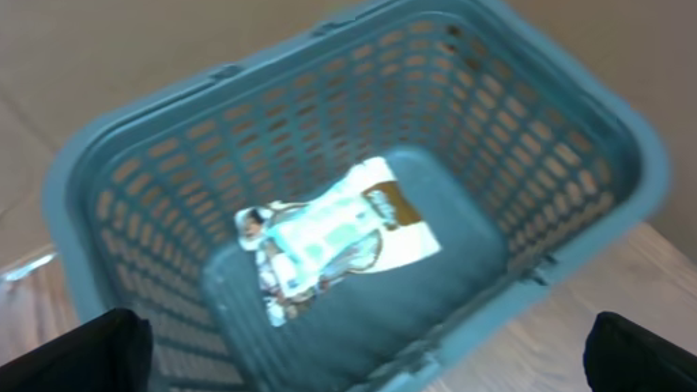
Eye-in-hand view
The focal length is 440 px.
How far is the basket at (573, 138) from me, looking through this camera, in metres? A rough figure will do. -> Maybe 0.41 metres.
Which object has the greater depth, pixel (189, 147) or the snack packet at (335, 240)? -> Looks like the snack packet at (335, 240).
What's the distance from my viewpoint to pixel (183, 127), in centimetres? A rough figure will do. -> 39 centimetres or so.
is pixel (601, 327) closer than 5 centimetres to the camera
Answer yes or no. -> No.
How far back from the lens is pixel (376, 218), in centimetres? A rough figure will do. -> I'd say 54 centimetres.
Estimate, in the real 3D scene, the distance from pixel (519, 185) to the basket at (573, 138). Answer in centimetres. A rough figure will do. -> The distance is about 11 centimetres.
